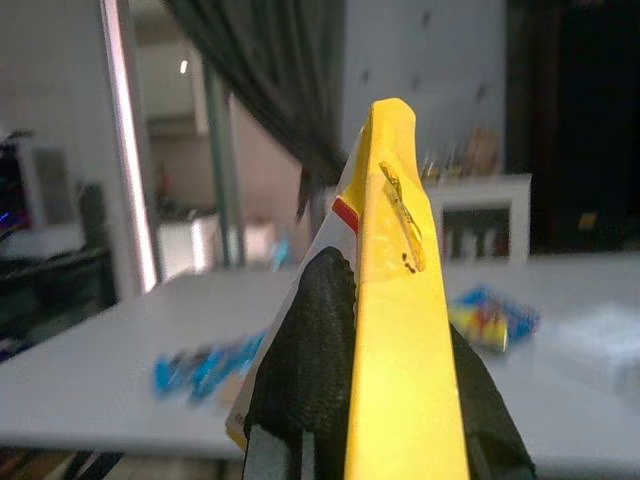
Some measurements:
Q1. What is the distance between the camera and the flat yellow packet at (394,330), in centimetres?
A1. around 6.3 centimetres

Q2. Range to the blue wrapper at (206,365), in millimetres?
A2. around 451 millimetres

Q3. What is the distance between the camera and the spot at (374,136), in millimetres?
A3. around 126 millimetres

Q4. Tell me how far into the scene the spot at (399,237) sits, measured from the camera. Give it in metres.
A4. around 0.080 metres

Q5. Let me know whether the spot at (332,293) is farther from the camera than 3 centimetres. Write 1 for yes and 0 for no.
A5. 1

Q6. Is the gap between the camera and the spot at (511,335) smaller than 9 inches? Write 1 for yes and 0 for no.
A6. 0

